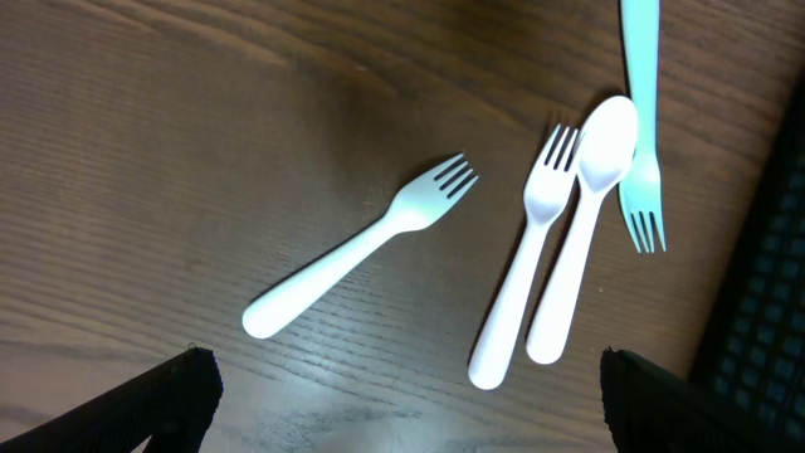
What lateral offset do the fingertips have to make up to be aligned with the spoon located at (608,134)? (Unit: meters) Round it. Something like 0.12 m to the right.
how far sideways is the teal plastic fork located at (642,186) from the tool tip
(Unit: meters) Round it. 0.14 m to the right, roughly.
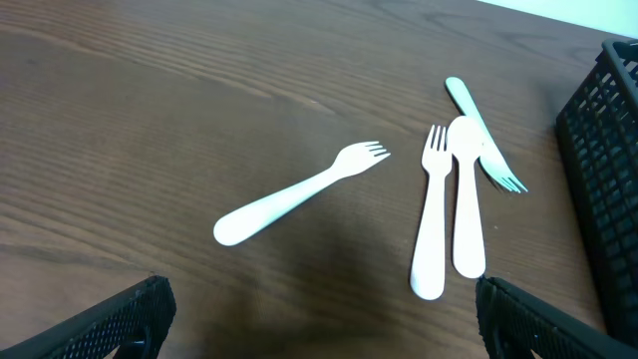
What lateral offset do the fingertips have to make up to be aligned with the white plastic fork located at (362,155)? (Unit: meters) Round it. Something like 0.03 m to the right.
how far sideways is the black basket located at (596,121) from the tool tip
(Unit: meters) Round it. 0.24 m to the right, roughly.
